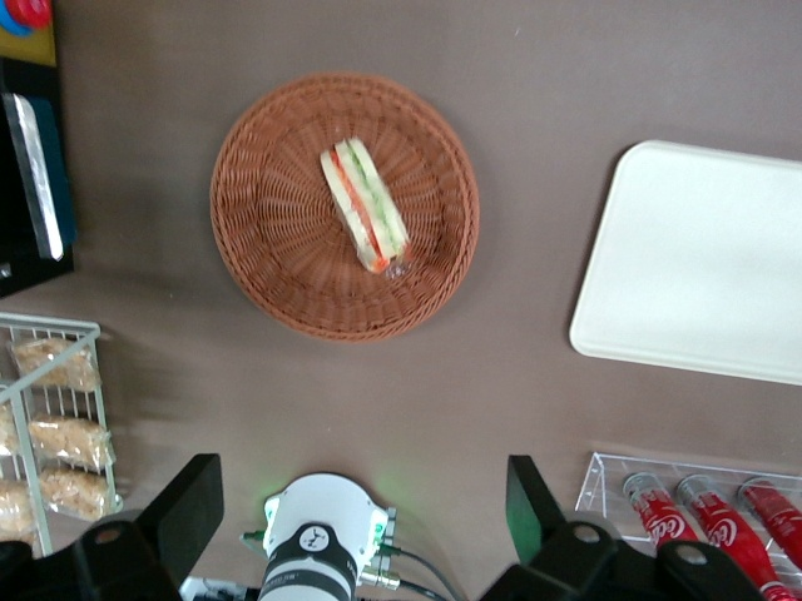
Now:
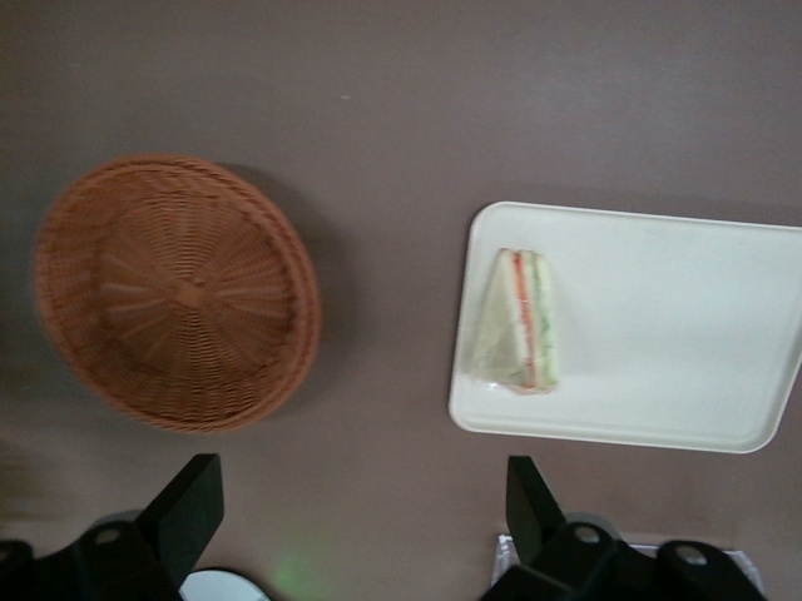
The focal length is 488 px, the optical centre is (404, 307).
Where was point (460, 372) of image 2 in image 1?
[584, 300]
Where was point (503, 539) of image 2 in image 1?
[597, 456]
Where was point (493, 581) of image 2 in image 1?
[579, 494]
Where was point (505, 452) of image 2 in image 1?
[610, 376]
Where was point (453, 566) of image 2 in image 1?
[545, 479]
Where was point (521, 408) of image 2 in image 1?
[632, 337]
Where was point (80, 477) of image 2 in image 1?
[212, 383]
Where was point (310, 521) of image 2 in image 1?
[421, 433]
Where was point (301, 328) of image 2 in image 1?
[457, 248]
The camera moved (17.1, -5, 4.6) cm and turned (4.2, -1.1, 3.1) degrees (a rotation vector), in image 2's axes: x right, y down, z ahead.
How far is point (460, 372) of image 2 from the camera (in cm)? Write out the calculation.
In image 1: (584, 300)
Lens distortion: small
Corrected for the turn = (584, 300) rotated by (-4.2, 1.1, -3.1) degrees = (595, 326)
Parallax in x = 595 − 460 = 135 px
Pixels from centre = 595 − 404 = 191 px
Depth = (focal length × move right − pixels from centre × move ahead) / parallax = (488 × 17.1 − 191 × 4.6) / 135 = (8344.8 − 878.6) / 135 = 7466.2 / 135 = 55.3 cm
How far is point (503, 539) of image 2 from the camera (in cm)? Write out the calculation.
In image 1: (597, 456)
Lens distortion: small
Corrected for the turn = (597, 456) rotated by (-4.2, 1.1, -3.1) degrees = (622, 486)
Parallax in x = 622 − 503 = 119 px
Pixels from centre = 622 − 404 = 218 px
Depth = (focal length × move right − pixels from centre × move ahead) / parallax = (488 × 17.1 − 218 × 4.6) / 119 = (8344.8 − 1002.8) / 119 = 7342 / 119 = 61.7 cm
